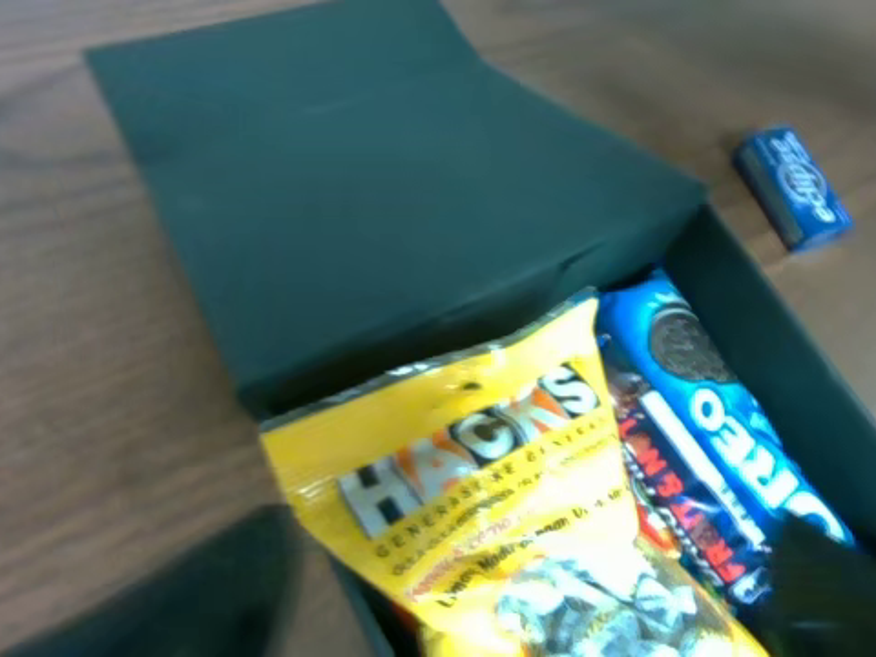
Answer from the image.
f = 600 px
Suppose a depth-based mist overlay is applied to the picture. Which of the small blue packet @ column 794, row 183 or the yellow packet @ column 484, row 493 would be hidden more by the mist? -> the small blue packet
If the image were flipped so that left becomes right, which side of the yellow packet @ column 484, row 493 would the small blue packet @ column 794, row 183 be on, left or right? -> left
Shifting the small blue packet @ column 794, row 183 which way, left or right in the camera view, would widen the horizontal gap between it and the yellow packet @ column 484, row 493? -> right
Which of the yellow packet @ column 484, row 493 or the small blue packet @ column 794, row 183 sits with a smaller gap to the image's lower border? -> the yellow packet
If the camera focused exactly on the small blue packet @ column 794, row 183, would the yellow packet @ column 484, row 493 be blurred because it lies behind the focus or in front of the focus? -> in front of the focus
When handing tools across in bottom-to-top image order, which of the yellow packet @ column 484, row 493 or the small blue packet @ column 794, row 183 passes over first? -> the yellow packet
